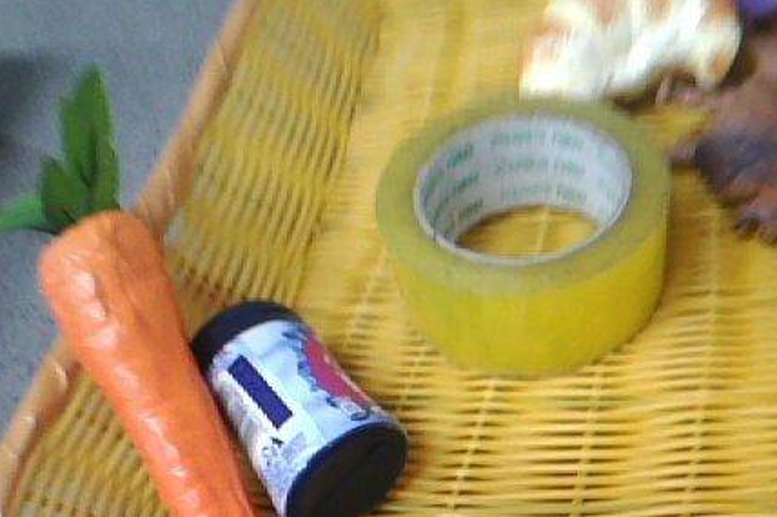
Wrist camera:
What is the length of the dark can at its widest or tallest, whichever is longer in cm?
About 8.6 centimeters, I think.

Can I get the width of the dark can in cm?
4.0 centimeters

how wide is the tape, more than 20 centimeters? Reply YES or NO.
NO.

How far away from the viewer does the dark can sit in cm?
Maybe 27.6 centimeters.

